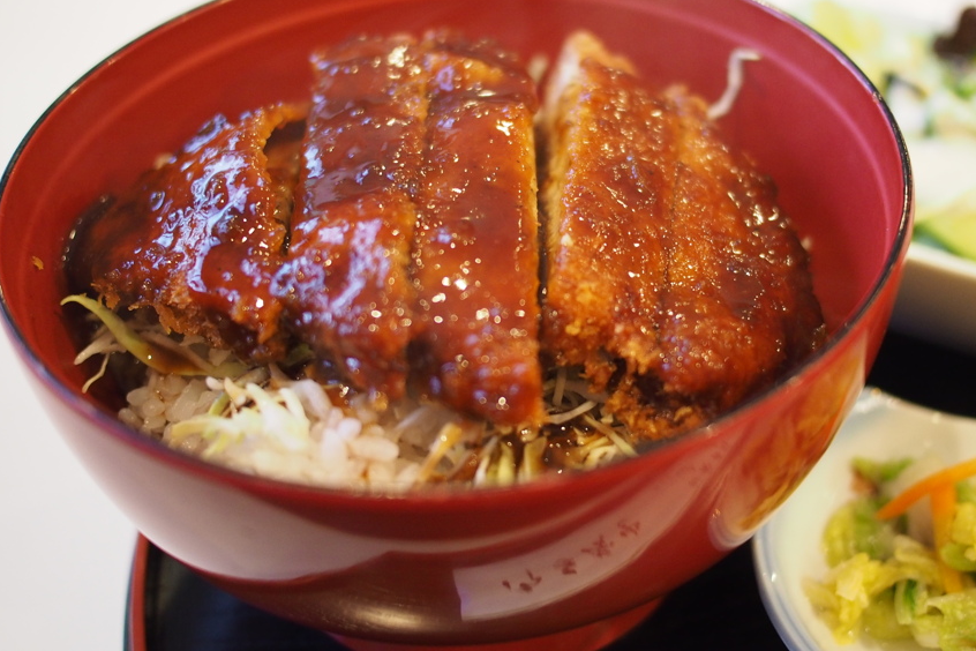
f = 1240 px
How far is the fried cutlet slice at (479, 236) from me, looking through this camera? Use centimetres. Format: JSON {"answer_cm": 17.4}
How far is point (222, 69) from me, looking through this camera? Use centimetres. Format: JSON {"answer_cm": 22.4}
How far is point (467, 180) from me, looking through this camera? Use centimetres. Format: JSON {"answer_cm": 18.1}
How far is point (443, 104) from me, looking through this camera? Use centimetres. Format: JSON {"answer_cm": 19.7}
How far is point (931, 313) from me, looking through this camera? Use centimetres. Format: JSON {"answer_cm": 24.5}
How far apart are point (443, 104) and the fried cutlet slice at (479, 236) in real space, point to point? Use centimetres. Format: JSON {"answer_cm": 3.2}
